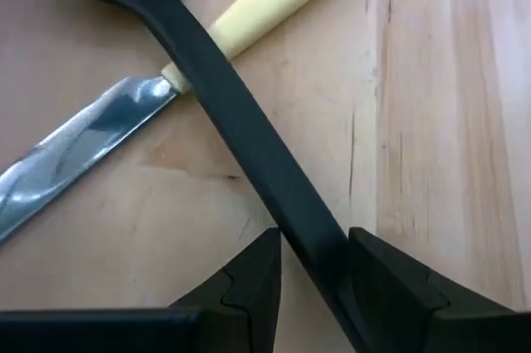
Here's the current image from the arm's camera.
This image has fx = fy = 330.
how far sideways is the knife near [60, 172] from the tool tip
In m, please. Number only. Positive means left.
0.079
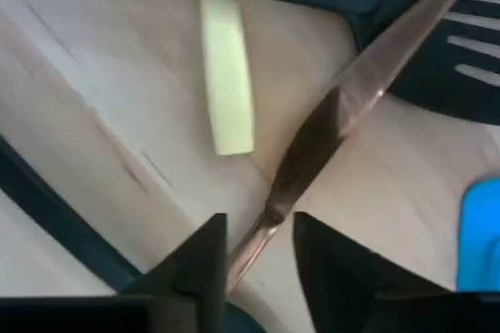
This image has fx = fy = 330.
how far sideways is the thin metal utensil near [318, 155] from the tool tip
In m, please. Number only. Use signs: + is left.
-0.026
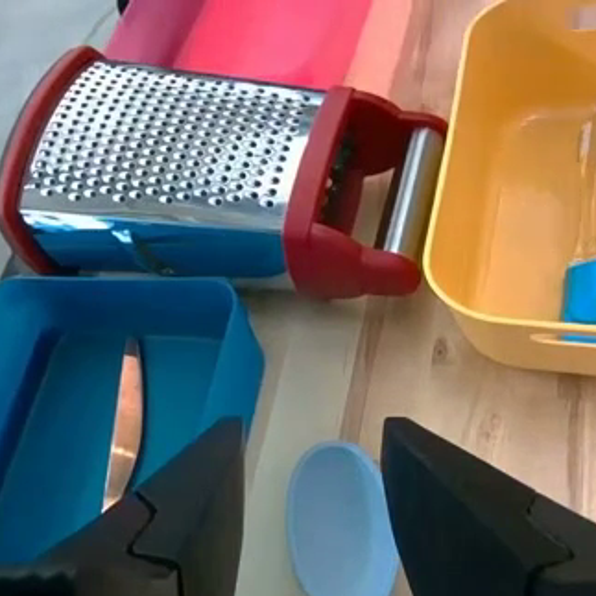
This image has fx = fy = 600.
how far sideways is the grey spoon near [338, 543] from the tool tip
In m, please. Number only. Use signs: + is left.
-0.029
